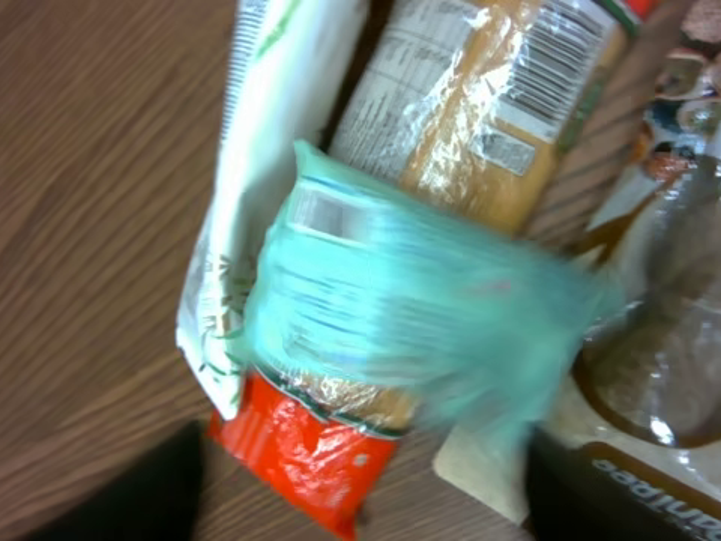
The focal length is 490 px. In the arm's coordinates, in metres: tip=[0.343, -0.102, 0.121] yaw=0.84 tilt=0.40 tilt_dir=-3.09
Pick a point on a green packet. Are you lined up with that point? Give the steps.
Green packet: at (401, 301)
Where the gripper would land: (426, 337)
Gap right in the image ≈ -0.009 m
Gap up in the image ≈ 0.013 m
Image right, in the arm's axes = (cos(yaw), sin(yaw)) = (cos(0.84), sin(0.84)) = (0.667, 0.745)
Image up, in the arm's axes = (-sin(yaw), cos(yaw)) = (-0.745, 0.667)
Move = gap right × image right + gap up × image up = -0.009 × (0.667, 0.745) + 0.013 × (-0.745, 0.667) = (-0.016, 0.002) m
Goal = tip + move = (0.343, -0.102) + (-0.016, 0.002) = (0.327, -0.100) m
Distance to move = √((-0.016)² + 0.002²) = 0.016 m
Lined up (within 0.02 m)? 0.016 < 0.02, so yes
